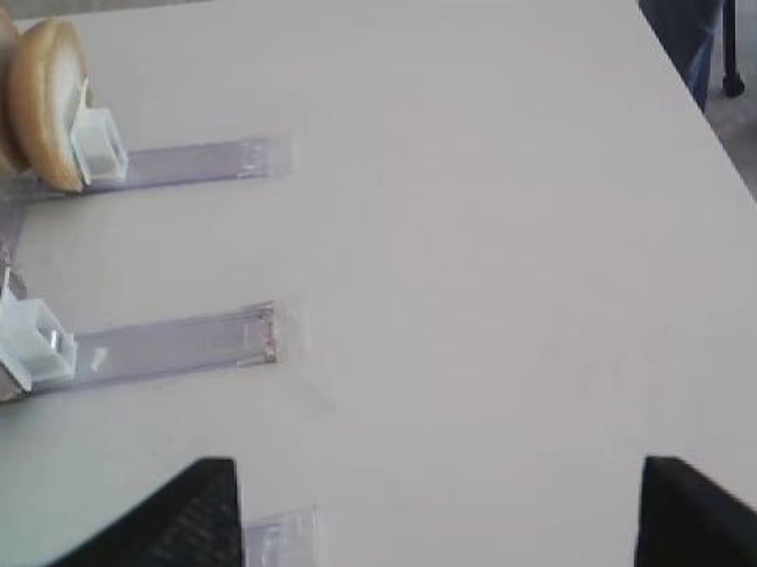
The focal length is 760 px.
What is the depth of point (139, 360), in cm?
39.7
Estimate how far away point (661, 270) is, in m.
0.432
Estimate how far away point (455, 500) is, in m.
0.347
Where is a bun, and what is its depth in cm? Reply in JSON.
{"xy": [50, 63], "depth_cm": 41.5}
